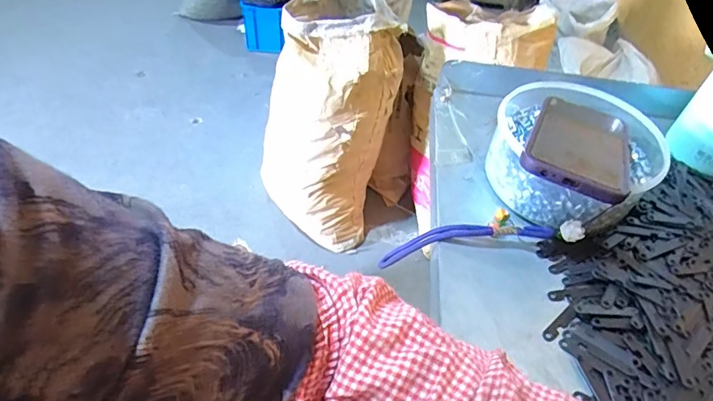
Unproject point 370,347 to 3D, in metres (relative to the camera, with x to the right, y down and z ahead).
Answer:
(0.008, 0.078, 0.251)

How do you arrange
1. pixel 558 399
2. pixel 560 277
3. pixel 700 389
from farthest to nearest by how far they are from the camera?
pixel 560 277 → pixel 700 389 → pixel 558 399

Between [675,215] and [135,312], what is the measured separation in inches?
17.85

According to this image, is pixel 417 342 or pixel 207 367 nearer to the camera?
pixel 207 367

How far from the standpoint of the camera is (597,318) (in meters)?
0.369

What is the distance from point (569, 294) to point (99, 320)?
0.343m

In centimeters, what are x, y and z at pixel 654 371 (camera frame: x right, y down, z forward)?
(21.0, 12.0, 33.6)

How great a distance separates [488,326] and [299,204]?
3.392ft

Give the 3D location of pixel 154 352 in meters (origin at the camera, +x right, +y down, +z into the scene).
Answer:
(-0.080, 0.060, 0.188)

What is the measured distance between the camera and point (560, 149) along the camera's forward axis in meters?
0.389

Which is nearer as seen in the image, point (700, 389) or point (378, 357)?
point (378, 357)

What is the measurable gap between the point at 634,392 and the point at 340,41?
0.995 m

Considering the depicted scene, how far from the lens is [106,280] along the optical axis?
18.1 centimetres

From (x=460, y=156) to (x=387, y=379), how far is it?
0.303 metres

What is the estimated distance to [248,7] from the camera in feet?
7.130

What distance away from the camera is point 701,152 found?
0.490 m

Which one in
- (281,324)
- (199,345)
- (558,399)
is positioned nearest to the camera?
(199,345)

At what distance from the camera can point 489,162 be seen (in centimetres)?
47.1

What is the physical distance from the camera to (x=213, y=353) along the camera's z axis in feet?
0.681

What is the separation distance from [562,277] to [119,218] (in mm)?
341

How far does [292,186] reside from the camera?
53.75 inches

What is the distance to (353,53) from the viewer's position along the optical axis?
45.48 inches

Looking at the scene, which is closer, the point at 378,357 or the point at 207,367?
the point at 207,367
